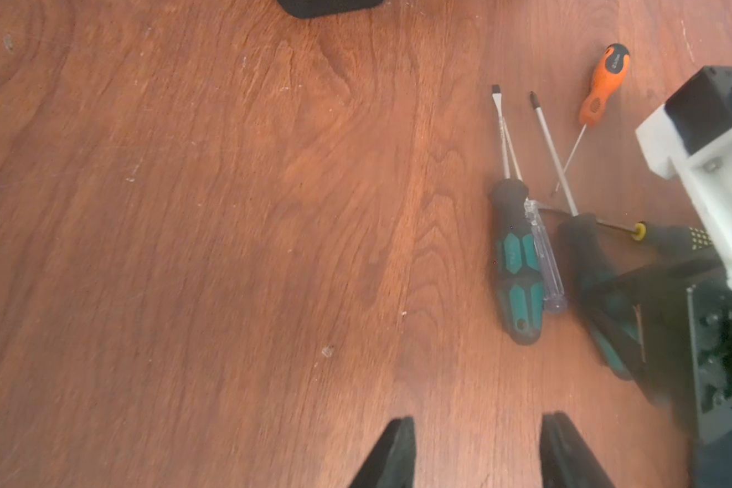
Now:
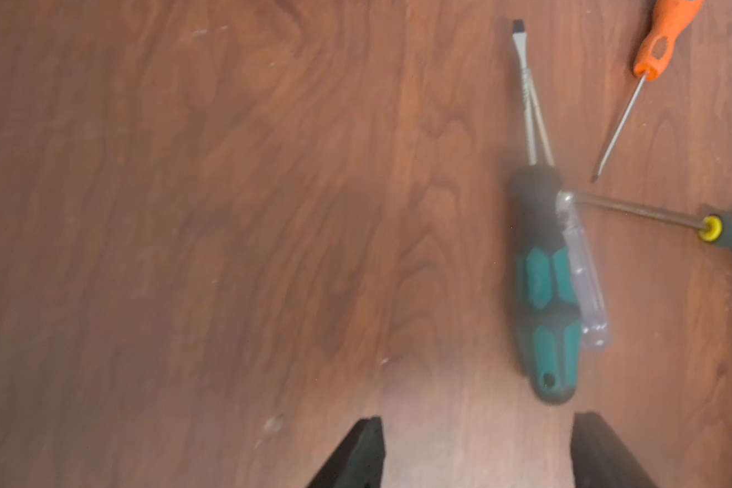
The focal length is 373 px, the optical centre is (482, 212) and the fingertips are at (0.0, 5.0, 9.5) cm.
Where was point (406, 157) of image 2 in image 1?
[419, 173]
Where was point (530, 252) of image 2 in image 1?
[506, 236]
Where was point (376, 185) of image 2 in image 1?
[399, 191]
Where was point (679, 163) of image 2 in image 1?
[614, 186]
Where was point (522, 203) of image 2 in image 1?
[500, 205]
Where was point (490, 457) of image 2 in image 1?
[480, 388]
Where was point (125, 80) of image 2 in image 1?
[237, 117]
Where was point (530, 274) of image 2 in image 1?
[506, 251]
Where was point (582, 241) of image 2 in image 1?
[544, 235]
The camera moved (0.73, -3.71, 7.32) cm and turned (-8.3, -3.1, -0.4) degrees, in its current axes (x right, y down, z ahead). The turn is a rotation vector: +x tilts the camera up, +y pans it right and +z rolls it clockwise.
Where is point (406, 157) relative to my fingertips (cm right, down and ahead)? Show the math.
In image 1: (419, 173)
Lens distortion: small
With the camera's turn undone = (419, 173) rotated by (8.3, 3.1, 0.4) degrees = (439, 117)
Disparity in y = 117 - 157 = -40 px
Pixels from centre = 117 - 212 = -95 px
Depth = (focal length * move down - pixels from centre * move ahead) / disparity = (373 * (-3.71) - (-95) * 7.32) / (-40) = (-1383.83 - (-695.4)) / (-40) = -688.43 / (-40) = 17.2 cm
Right of the camera = (x - centre x) * depth / focal length = (406 - 482) * 17.2 / 373 = -3.5 cm
Down from the camera = (y - centre y) * depth / focal length = (157 - 212) * 17.2 / 373 = -2.5 cm
Offset = (right, down, depth) - fingertips = (-3.5, -2.5, 17.2) - (0.0, 5.0, 9.5) = (-3.5, -7.5, 7.7) cm
Between the fingers? no
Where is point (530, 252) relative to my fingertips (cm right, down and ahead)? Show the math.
In image 1: (506, 236)
Lens distortion: small
With the camera's turn undone = (506, 236) rotated by (8.3, 3.1, 0.4) degrees = (526, 182)
Disparity in y = 182 - 252 = -70 px
Pixels from centre = 182 - 212 = -30 px
Depth = (focal length * move down - pixels from centre * move ahead) / disparity = (373 * (-3.71) - (-30) * 7.32) / (-70) = (-1383.83 - (-219.6)) / (-70) = -1164.23 / (-70) = 16.6 cm
Right of the camera = (x - centre x) * depth / focal length = (530 - 482) * 16.6 / 373 = 2.1 cm
Down from the camera = (y - centre y) * depth / focal length = (252 - 212) * 16.6 / 373 = 1.8 cm
Offset = (right, down, depth) - fingertips = (2.1, 1.8, 16.6) - (0.0, 5.0, 9.5) = (2.1, -3.2, 7.1) cm
Between the fingers? no
